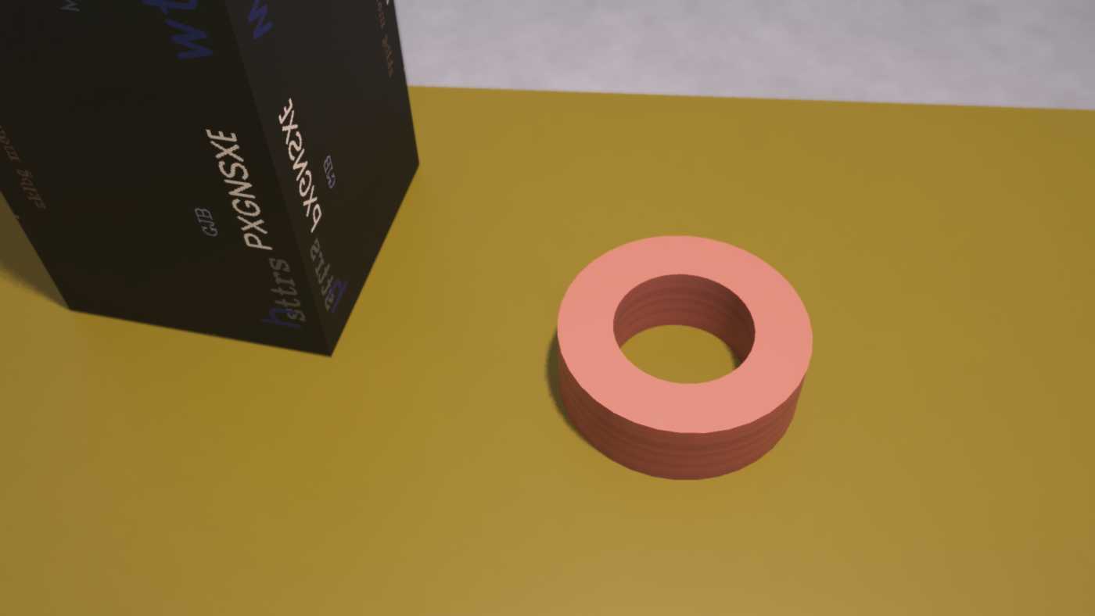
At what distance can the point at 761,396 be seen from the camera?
0.720ft

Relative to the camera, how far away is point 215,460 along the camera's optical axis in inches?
9.23

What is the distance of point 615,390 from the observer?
22.1cm

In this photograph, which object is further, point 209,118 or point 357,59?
point 357,59

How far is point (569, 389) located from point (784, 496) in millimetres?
53

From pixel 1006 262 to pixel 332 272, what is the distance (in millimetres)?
172

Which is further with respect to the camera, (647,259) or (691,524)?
(647,259)

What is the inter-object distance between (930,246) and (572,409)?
11.0cm

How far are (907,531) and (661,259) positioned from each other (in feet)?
0.267

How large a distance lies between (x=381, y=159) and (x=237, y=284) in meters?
0.051

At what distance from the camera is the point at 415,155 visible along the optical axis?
292mm

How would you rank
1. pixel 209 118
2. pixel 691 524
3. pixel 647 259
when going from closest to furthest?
pixel 209 118, pixel 691 524, pixel 647 259

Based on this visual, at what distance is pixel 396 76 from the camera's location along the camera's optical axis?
266mm

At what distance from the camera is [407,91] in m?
0.276

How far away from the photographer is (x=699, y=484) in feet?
0.747

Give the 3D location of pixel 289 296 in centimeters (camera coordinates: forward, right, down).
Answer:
(23.7, -6.0, -0.3)

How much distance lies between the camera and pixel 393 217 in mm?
281

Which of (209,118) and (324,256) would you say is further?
(324,256)

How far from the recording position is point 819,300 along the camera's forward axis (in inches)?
10.28

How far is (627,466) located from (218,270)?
10.3cm

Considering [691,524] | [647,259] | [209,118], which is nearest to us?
[209,118]

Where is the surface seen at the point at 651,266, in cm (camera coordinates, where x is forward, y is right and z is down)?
(24.4, 2.5, -1.0)

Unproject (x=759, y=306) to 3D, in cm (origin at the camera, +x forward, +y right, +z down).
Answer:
(23.6, 4.9, 0.0)
